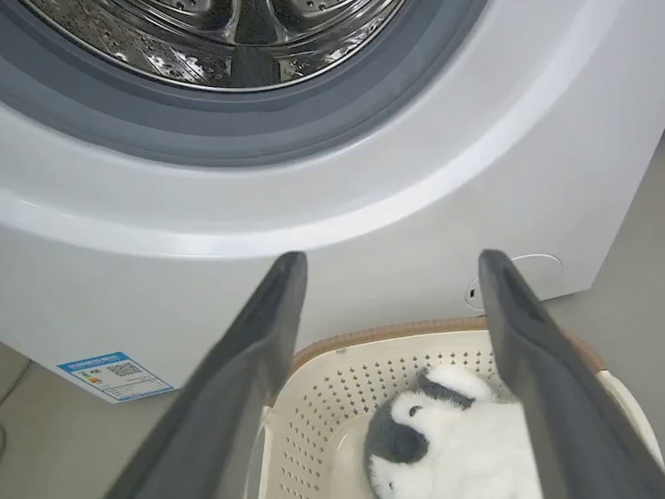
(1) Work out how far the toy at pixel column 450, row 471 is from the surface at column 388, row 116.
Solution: 29.1 centimeters.
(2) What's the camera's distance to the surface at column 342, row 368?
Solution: 43.2 centimeters.
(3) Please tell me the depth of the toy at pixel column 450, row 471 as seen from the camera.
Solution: 35.2 centimeters.
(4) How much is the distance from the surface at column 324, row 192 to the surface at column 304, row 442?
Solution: 25.6 centimeters.
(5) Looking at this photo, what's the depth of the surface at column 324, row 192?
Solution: 35.9 centimeters.
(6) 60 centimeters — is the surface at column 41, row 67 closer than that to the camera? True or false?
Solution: True.
